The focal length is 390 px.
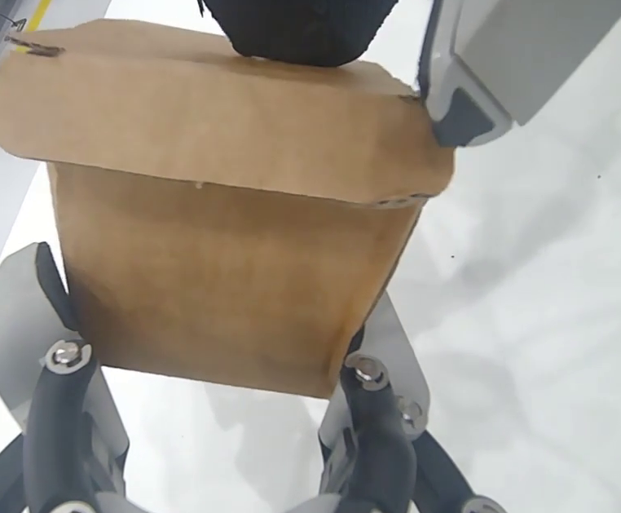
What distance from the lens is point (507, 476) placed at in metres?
0.17

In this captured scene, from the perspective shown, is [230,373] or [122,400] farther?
[122,400]

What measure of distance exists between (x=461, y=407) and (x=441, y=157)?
13.3cm

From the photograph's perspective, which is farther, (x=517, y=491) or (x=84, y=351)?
(x=517, y=491)

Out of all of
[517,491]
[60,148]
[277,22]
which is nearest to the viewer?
[60,148]

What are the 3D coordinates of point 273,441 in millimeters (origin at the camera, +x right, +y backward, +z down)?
(-17, -182, 87)

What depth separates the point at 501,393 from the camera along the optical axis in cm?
17.7

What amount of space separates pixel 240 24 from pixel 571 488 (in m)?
0.20

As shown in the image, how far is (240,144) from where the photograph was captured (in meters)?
0.07

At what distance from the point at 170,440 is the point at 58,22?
7.016 feet

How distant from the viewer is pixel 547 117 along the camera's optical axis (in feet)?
0.72

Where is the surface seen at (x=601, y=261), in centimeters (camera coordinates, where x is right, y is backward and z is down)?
(12.3, -19.1, 0.2)

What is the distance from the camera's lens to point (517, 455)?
16.8 cm

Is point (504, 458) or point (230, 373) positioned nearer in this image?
point (230, 373)

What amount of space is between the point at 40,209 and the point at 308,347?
0.883ft

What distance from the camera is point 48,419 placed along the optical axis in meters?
0.07

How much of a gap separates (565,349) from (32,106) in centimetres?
20.5

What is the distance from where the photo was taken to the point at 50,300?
0.08 metres

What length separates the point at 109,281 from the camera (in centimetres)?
9.3

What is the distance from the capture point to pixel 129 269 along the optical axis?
0.303ft

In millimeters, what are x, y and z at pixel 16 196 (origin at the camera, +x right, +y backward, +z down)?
(-1075, -1255, -229)

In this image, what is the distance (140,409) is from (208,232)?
155 mm

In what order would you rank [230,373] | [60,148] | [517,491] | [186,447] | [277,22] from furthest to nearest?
[186,447] > [517,491] > [230,373] > [277,22] > [60,148]
